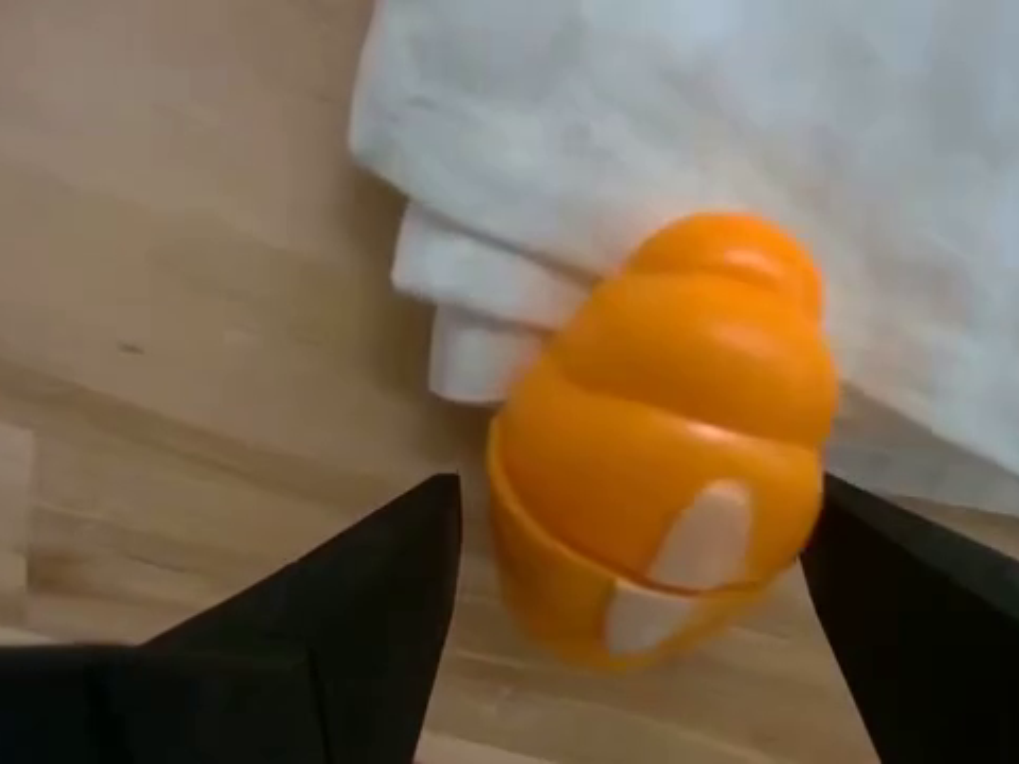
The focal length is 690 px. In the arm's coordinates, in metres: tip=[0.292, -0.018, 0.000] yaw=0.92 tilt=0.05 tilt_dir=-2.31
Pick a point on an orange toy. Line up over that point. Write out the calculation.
Orange toy: pixel (663, 433)
Spot straight below the gripper: (638, 499)
Gap right in the image ≈ 0.000 m
Gap up in the image ≈ 0.023 m
Image right, in the arm's axes = (cos(yaw), sin(yaw)) = (cos(0.92), sin(0.92)) = (0.606, 0.796)
Image up, in the arm's axes = (-sin(yaw), cos(yaw)) = (-0.796, 0.606)
Move = gap right * image right + gap up * image up = 0.000 * (0.606, 0.796) + 0.023 * (-0.796, 0.606) = (-0.018, 0.014) m
New position = tip + move = (0.292, -0.018) + (-0.018, 0.014) = (0.274, -0.004) m
Distance to move = sqrt((-0.018)^2 + 0.014^2) = 0.023 m
Lined up before the move (within 0.02 m)? 0.023 >= 0.02, so no
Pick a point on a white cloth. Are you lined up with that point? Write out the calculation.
White cloth: pixel (899, 194)
Spot straight below the gripper: (638, 499)
Gap right in the image ≈ 0.033 m
Gap up in the image ≈ 0.047 m
Image right, in the arm's axes = (cos(yaw), sin(yaw)) = (cos(0.92), sin(0.92)) = (0.606, 0.796)
Image up, in the arm's axes = (-sin(yaw), cos(yaw)) = (-0.796, 0.606)
Move = gap right * image right + gap up * image up = 0.033 * (0.606, 0.796) + 0.047 * (-0.796, 0.606) = (-0.017, 0.055) m
New position = tip + move = (0.292, -0.018) + (-0.017, 0.055) = (0.275, 0.037) m
Distance to move = sqrt((-0.017)^2 + 0.055^2) = 0.058 m
Lined up (within 0.02 m)? 0.058 >= 0.02, so no
